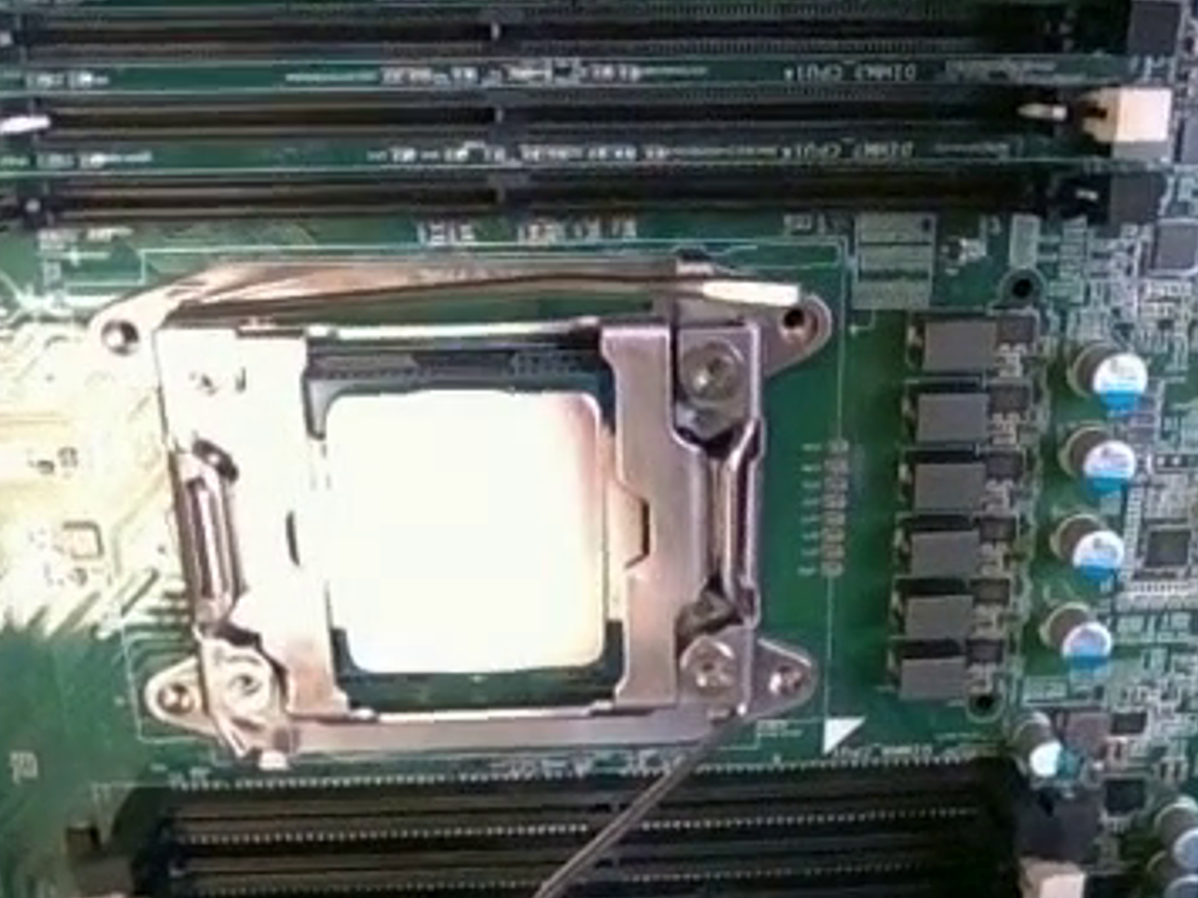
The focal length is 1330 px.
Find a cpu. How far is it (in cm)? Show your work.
Position in the image: (459, 536)
Opposite edges: (461, 388), (471, 673)
Span in pixels = √((471 - 461)² + (673 - 388)²) = 285 px
Actual span ≈ 4.3 cm
Depth = focal length · actual span / span in pixels = 1330 · 4.3 / 285 = 20.1 cm
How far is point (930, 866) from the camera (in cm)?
22.0
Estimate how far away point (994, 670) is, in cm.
21.1
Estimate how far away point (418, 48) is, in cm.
17.1
